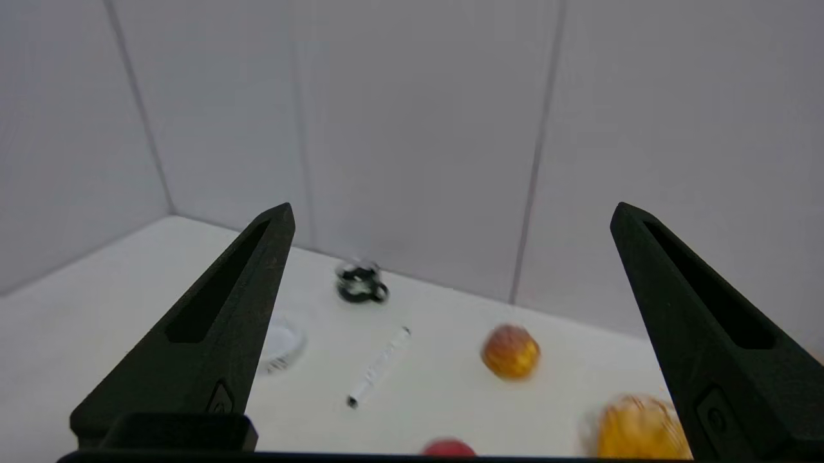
the pastry, width
Give it in inches.
=> 3.0 inches
the cup, width
Give it in inches.
=> 3.1 inches
How much is the distance from the pen near (378,368) to the cup near (361,282)? Give it in inches.
=> 6.0 inches
Is the basket nearer the camera than the pen, or is it the reverse?
=> the basket
